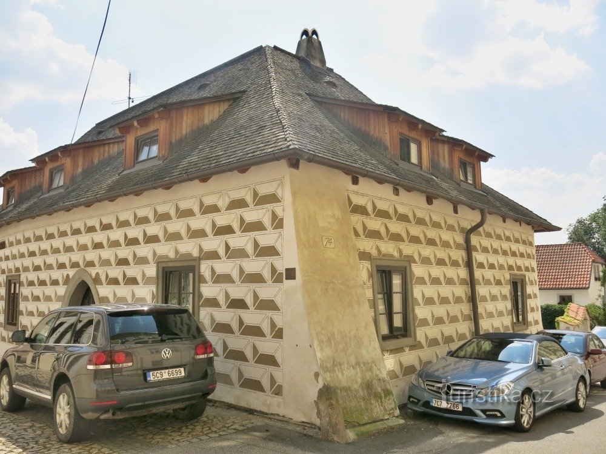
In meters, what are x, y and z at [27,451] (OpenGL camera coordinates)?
(-3.30, -2.70, -5.94)

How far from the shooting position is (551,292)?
3544cm

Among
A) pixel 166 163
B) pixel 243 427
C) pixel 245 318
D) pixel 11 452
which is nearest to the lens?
pixel 11 452

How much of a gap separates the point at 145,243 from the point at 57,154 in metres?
6.95

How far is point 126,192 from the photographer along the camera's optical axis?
396 inches

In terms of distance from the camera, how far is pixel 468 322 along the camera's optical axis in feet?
39.0

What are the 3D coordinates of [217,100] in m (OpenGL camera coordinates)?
(-1.94, 2.87, -11.22)

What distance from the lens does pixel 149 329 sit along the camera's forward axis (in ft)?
21.1

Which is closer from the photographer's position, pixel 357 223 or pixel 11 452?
pixel 11 452

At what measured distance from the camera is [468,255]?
12172 mm

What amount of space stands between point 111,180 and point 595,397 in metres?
12.2

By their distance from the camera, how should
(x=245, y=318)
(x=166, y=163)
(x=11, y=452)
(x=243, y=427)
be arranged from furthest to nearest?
(x=166, y=163), (x=245, y=318), (x=243, y=427), (x=11, y=452)

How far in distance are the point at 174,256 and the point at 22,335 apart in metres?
3.04

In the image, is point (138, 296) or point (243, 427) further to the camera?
point (138, 296)

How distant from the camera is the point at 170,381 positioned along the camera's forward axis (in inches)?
248

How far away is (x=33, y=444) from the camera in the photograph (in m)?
6.20

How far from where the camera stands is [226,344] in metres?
8.56

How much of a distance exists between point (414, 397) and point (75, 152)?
39.8 ft

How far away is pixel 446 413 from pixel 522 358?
177cm

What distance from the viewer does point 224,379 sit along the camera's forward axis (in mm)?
8484

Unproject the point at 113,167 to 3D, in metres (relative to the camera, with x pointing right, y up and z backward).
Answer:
(-5.14, 1.60, -13.42)

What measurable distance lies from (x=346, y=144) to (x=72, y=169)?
31.2 ft

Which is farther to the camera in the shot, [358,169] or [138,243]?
[138,243]
